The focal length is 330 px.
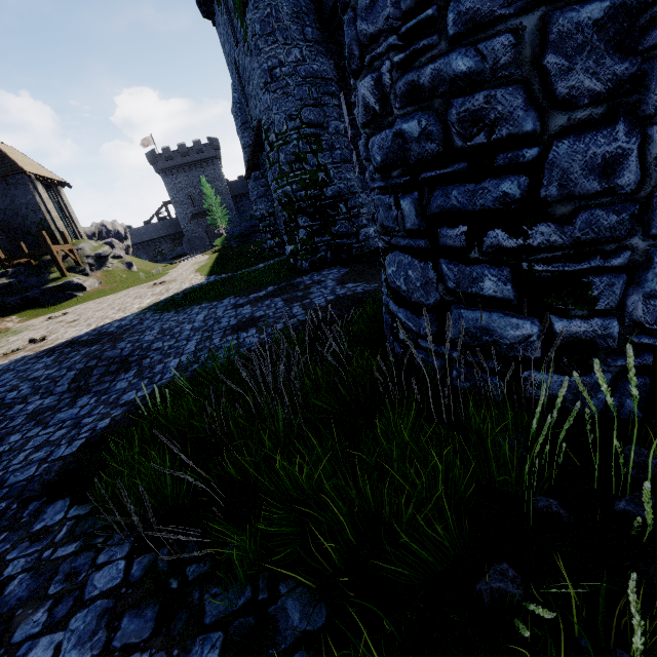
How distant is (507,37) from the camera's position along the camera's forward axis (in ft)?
8.13

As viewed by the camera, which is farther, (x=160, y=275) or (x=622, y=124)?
(x=160, y=275)

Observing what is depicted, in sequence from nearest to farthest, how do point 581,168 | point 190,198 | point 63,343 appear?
point 581,168, point 63,343, point 190,198

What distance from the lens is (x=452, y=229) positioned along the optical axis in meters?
3.23

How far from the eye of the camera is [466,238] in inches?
125

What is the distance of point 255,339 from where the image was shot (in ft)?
23.9

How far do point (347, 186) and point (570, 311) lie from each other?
11.8 metres

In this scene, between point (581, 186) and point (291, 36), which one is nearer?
point (581, 186)

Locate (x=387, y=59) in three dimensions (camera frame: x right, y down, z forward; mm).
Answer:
(575, -2623, 3197)

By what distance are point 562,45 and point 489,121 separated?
23.5 inches

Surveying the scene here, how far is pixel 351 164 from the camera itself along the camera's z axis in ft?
44.3

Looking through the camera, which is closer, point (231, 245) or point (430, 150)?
point (430, 150)

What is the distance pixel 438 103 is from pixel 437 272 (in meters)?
1.57

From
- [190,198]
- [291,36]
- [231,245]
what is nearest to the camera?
[291,36]

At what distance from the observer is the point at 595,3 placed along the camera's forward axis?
7.29ft

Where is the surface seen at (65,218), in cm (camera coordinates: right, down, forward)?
(-2405, -1008, 3000)

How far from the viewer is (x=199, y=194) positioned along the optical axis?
57.6m

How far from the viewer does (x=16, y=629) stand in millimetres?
2387

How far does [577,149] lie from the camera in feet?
8.22

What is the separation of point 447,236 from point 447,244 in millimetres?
84

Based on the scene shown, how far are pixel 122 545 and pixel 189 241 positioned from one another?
63074 mm

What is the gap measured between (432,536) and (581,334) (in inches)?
81.2

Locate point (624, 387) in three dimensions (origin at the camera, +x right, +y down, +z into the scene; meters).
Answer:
(2.56, 0.51, 2.84)
